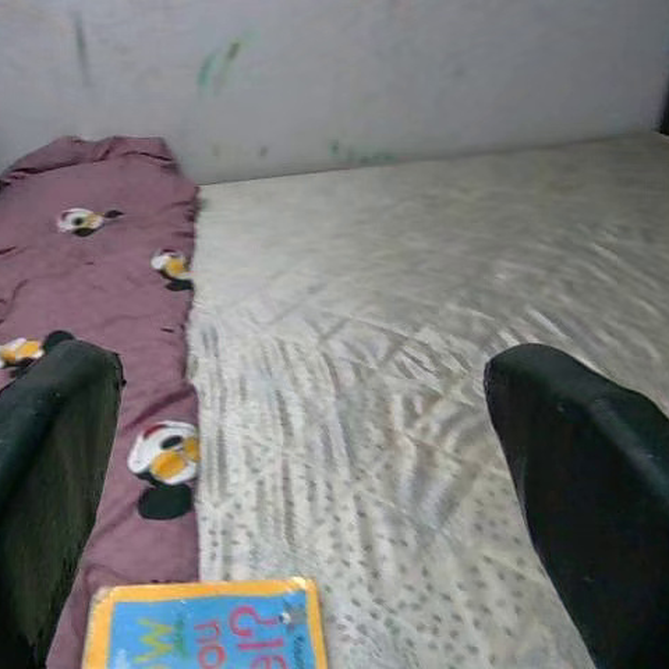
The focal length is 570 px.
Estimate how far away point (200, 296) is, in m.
0.919
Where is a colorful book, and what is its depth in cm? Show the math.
Location: (206, 629)
Edge pixels: (88, 623), (321, 623)
Size in the image = 321 - 88 = 233 px
Actual size: about 17.9 cm
Depth = focal length * actual size / size in the image = 570 * 17.9 / 233 = 43.8 cm
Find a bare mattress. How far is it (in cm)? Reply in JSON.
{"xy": [442, 321], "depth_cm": 79.8}
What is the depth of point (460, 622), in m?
0.442
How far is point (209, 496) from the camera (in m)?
0.569
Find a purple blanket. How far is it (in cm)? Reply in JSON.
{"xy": [25, 308], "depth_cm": 89.0}
